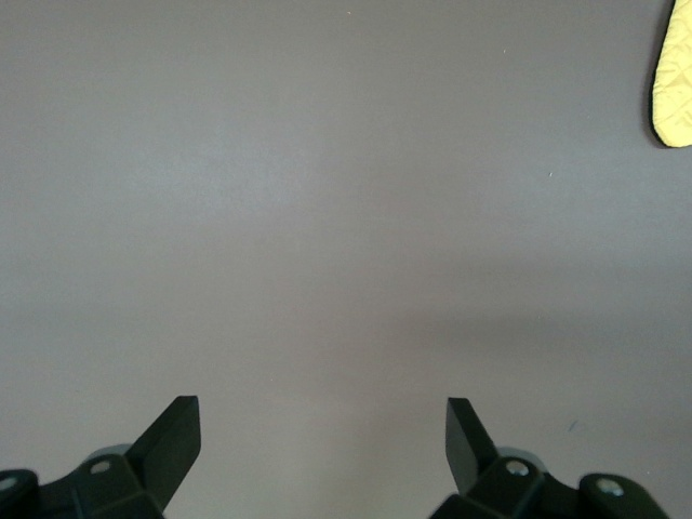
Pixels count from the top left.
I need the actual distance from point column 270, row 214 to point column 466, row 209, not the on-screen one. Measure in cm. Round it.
~28 centimetres

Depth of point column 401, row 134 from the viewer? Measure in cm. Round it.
~59 centimetres

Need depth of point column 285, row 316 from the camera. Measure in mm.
~623 millimetres

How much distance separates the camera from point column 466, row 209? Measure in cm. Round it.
~60 centimetres

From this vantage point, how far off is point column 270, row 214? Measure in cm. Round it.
~61 centimetres

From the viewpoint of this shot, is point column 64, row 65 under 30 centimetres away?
no

